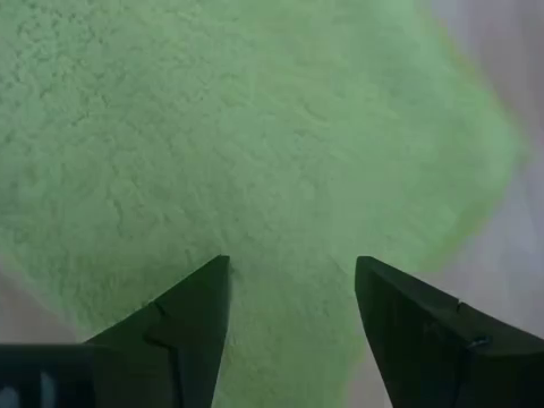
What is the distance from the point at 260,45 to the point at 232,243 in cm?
6.3

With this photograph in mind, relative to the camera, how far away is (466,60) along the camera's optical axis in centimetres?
14.4

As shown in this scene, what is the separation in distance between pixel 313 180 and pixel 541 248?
4.46 inches

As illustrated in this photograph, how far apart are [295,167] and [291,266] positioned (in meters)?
0.033

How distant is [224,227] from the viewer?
0.374 feet

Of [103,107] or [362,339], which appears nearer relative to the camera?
[103,107]

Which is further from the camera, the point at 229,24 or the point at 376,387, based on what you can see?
the point at 376,387

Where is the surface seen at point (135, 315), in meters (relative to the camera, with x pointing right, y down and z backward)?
(-0.025, 0.021, -0.067)

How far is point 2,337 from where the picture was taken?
0.310 ft

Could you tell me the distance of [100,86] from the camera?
0.329 feet

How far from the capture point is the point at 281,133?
0.119 m

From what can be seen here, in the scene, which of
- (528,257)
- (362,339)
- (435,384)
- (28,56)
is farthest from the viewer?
(528,257)

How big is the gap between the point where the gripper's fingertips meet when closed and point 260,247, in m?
0.015

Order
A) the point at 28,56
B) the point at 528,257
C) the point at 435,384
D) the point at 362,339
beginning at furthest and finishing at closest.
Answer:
1. the point at 528,257
2. the point at 362,339
3. the point at 28,56
4. the point at 435,384

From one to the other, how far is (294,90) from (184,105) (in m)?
0.036

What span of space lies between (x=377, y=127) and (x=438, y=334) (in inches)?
3.25

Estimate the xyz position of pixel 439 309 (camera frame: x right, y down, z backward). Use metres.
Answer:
(0.032, 0.020, -0.071)

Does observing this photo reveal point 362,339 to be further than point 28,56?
Yes

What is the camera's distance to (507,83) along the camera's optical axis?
151 mm

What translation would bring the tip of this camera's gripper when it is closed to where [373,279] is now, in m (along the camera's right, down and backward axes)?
(0.019, 0.000, 0.017)

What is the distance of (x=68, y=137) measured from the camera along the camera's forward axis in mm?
98

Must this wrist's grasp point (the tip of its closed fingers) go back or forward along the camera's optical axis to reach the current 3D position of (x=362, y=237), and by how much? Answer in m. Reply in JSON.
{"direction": "forward", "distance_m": 0.022}

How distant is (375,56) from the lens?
0.130 meters

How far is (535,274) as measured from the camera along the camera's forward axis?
0.162m

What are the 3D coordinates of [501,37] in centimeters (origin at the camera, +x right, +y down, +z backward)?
(9.2, -6.6, -14.9)

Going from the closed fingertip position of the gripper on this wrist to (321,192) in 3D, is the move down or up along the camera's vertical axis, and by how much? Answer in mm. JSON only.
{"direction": "up", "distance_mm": 23}

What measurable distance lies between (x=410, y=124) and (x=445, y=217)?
0.039 metres
